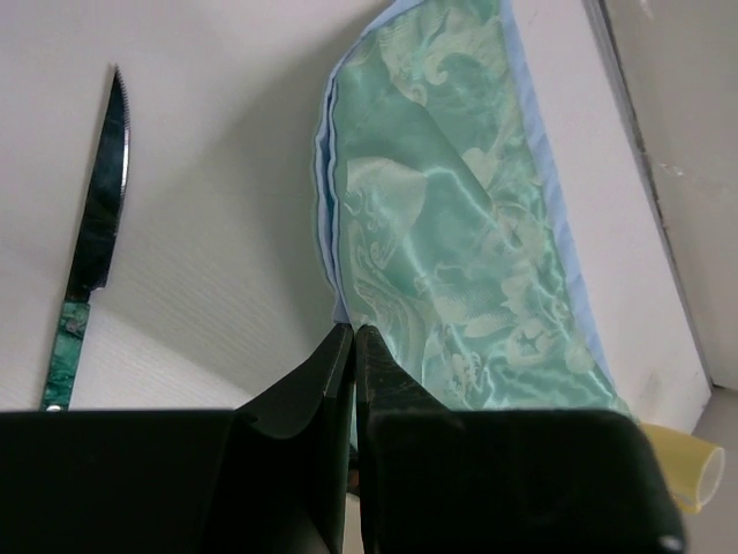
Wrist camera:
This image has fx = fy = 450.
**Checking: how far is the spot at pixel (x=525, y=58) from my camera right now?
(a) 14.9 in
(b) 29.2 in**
a

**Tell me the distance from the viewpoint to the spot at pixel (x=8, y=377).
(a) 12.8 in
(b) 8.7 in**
b

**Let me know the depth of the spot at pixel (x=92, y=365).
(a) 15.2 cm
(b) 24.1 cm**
b

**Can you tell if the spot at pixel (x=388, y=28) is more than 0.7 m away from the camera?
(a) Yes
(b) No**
b

